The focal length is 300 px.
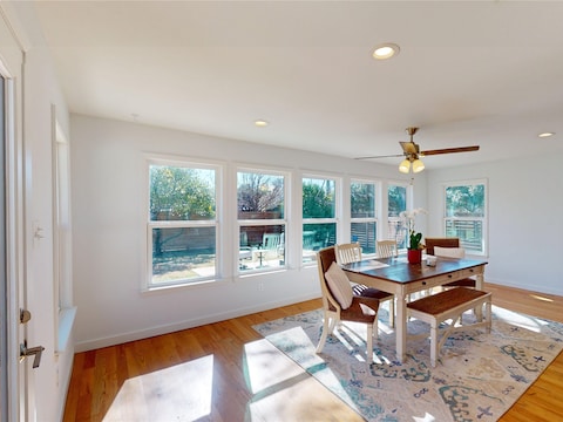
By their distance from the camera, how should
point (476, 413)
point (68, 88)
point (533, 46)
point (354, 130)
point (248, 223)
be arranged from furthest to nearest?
point (248, 223)
point (354, 130)
point (68, 88)
point (476, 413)
point (533, 46)

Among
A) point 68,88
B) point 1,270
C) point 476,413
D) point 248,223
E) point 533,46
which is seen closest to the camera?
point 1,270

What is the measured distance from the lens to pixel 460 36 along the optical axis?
62.0 inches

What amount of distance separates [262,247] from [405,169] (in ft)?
7.36

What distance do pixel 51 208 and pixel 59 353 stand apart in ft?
3.03

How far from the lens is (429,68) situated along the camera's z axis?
6.37ft

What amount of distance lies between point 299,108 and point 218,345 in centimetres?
255

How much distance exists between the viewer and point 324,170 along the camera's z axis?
4.87 metres

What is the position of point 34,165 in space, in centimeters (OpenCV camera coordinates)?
(-117, -22, 151)

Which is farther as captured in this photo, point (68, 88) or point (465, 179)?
point (465, 179)

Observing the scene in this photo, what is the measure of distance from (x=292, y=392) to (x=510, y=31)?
278 cm

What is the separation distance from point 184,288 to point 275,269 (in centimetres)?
133

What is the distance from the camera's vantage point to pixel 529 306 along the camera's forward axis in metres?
4.04

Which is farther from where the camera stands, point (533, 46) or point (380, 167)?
point (380, 167)

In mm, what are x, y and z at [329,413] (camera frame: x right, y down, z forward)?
(346, 1434, 2091)

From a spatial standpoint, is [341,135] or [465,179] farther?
[465,179]

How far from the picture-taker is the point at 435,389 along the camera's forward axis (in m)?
2.27

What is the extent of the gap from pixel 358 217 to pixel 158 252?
3385 millimetres

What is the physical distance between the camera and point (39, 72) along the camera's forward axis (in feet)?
5.43

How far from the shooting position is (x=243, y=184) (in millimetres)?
4179

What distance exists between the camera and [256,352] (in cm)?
300

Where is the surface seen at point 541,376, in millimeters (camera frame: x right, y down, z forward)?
(2213, 1410, 2371)

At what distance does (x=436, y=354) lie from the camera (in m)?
2.63
